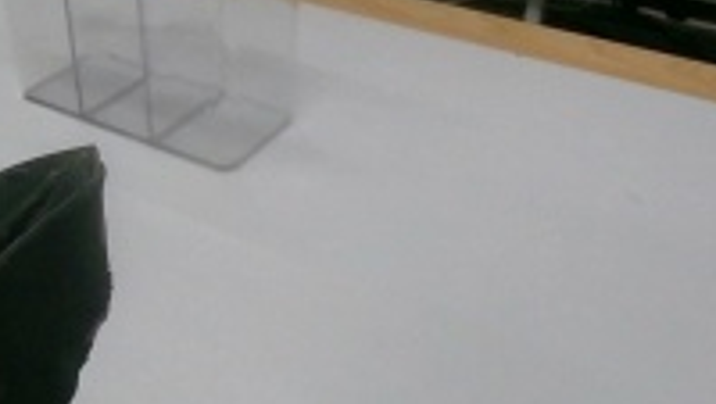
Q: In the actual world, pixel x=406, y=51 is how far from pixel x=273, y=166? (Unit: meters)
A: 0.143m
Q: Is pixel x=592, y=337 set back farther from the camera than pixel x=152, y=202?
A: Nope
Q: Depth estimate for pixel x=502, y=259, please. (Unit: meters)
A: 0.307m
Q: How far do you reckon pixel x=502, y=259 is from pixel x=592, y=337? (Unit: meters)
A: 0.047m
